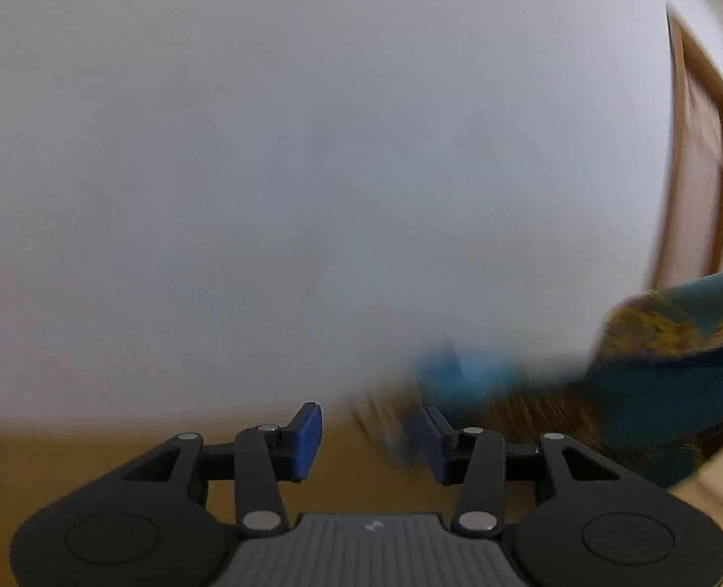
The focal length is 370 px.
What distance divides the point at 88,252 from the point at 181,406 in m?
0.318

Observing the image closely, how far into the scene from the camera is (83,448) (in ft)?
1.666

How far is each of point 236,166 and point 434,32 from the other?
34.8 cm

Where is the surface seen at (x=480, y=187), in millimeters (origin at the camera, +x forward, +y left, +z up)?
(583, -198, 180)

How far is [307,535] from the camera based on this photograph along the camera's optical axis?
0.172 ft

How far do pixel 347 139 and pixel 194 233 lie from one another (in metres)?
0.251

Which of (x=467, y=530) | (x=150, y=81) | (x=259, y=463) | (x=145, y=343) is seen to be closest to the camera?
(x=467, y=530)

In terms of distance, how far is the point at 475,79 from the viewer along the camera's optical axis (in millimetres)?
490

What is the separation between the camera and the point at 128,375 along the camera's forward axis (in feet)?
1.764

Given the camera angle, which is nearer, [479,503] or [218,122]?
[479,503]

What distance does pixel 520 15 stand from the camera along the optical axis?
44.5 centimetres

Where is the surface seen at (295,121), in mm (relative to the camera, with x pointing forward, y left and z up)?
(460, 91, 234)

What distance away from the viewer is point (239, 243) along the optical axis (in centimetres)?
51.2

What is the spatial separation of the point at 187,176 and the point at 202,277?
0.151 meters

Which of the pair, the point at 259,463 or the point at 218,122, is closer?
the point at 259,463

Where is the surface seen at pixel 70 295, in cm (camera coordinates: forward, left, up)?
(44.9, 45.6, 0.4)

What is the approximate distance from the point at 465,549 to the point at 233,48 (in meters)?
0.533

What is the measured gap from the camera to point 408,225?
1.900ft

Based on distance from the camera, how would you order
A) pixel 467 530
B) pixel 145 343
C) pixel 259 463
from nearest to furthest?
pixel 467 530 → pixel 259 463 → pixel 145 343

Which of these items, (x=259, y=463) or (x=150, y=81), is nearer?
(x=259, y=463)

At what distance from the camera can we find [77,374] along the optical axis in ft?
1.646

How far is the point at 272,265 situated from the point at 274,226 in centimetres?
6.1

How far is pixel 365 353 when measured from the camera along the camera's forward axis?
2.183 ft
